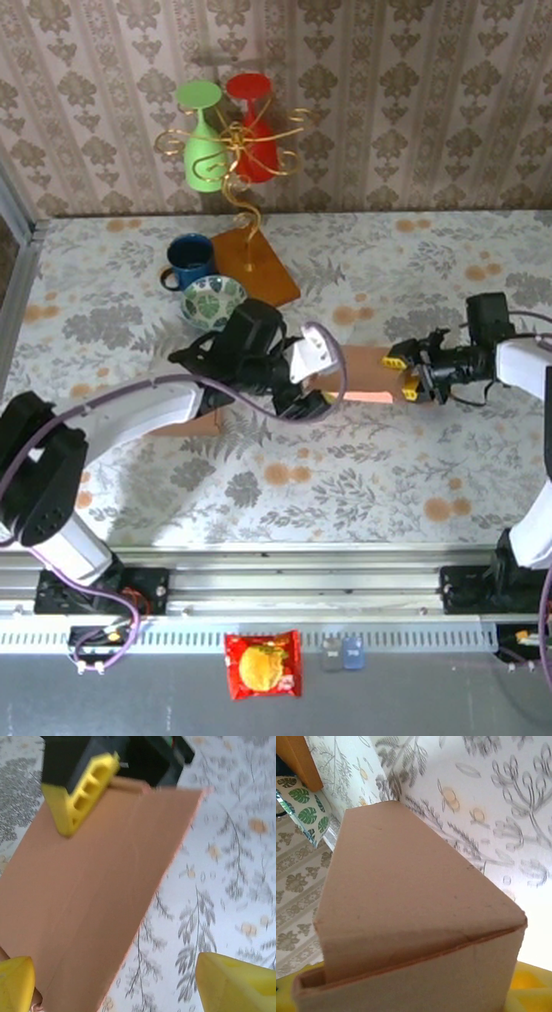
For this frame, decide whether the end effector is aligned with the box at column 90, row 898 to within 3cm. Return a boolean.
True
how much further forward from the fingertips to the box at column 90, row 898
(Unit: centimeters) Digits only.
5
